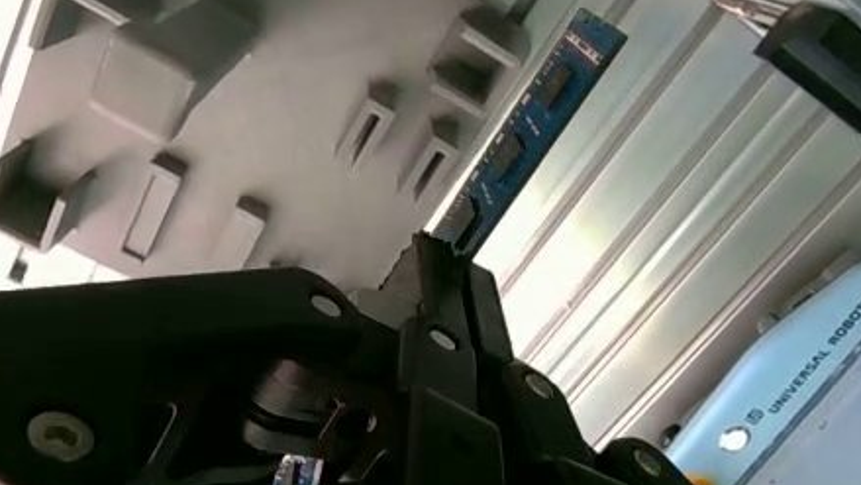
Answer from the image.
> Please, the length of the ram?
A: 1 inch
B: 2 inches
B
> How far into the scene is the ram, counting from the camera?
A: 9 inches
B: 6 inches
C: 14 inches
B
